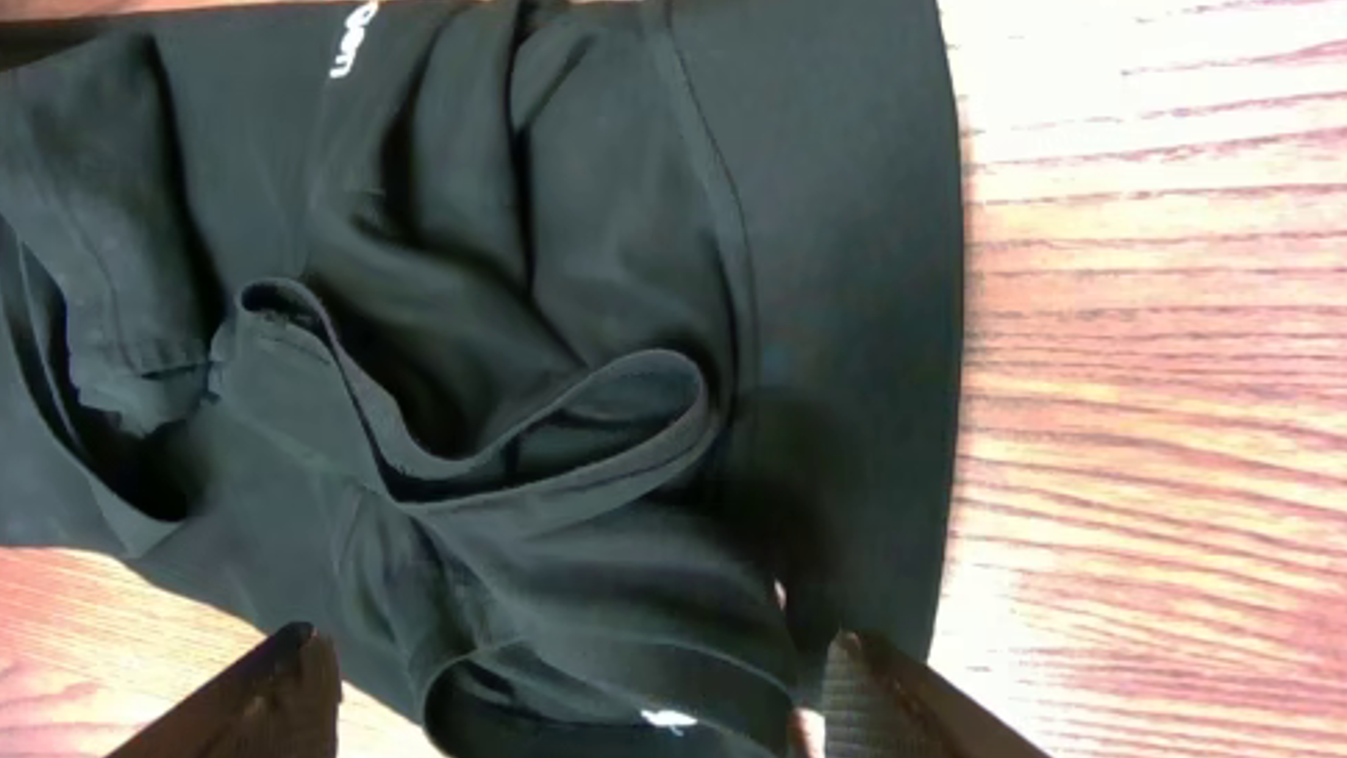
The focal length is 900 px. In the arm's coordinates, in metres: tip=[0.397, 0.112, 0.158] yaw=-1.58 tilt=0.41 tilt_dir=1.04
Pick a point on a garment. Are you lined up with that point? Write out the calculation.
Garment: at (429, 298)
Where the gripper would land: (788, 354)
Offset right in the picture ≈ -0.087 m
Offset up in the picture ≈ 0.015 m
Picture right, in the arm's axes = (cos(yaw), sin(yaw)) = (cos(-1.58), sin(-1.58)) = (-0.009, -1.000)
Picture up, in the arm's axes = (-sin(yaw), cos(yaw)) = (1.000, -0.009)
Move = offset right × picture right + offset up × picture up = -0.087 × (-0.009, -1.000) + 0.015 × (1.000, -0.009) = (0.016, 0.087) m
Goal = tip + move = (0.397, 0.112) + (0.016, 0.087) = (0.413, 0.199) m
Length of the move = √(0.016² + 0.087²) = 0.088 m
Lined up (within 0.02 m)? 0.088 ≥ 0.02, so no
